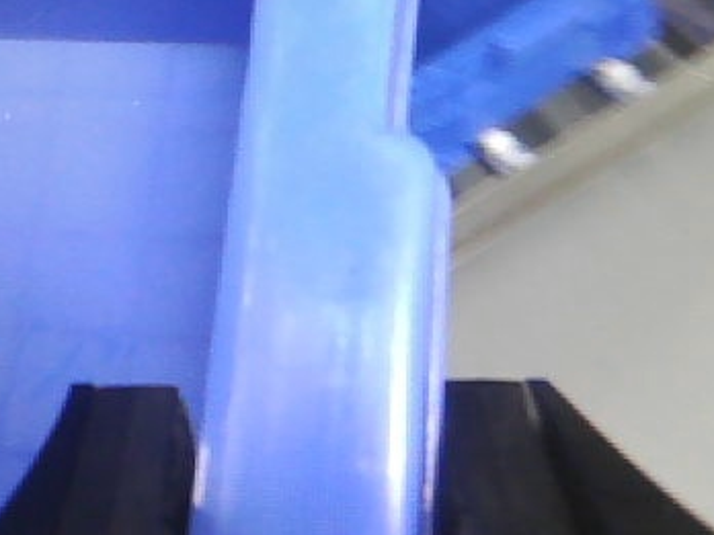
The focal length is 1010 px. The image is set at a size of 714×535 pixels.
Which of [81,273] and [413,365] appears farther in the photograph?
[81,273]

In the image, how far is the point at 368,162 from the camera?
0.384 feet

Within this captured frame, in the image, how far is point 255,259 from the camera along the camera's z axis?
4.59 inches

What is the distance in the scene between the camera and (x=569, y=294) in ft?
4.206

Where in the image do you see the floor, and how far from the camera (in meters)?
(706, 390), 1.237 meters

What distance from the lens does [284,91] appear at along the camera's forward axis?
12.0 centimetres

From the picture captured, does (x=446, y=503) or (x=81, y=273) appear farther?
(x=81, y=273)

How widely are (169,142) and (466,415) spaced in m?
0.212

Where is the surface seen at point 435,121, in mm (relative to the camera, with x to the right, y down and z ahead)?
(79, -146, 1015)

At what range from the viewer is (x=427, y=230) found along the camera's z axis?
0.382 feet

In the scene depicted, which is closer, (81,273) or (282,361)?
(282,361)

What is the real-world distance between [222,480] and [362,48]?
0.173ft

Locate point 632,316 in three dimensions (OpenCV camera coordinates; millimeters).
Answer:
(333, 58, 1268)

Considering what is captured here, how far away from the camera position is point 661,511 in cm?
9.0

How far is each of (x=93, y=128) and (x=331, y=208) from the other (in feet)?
0.664

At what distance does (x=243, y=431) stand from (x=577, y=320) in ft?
3.926

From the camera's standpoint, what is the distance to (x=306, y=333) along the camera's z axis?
112 mm

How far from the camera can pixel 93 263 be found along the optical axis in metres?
0.289
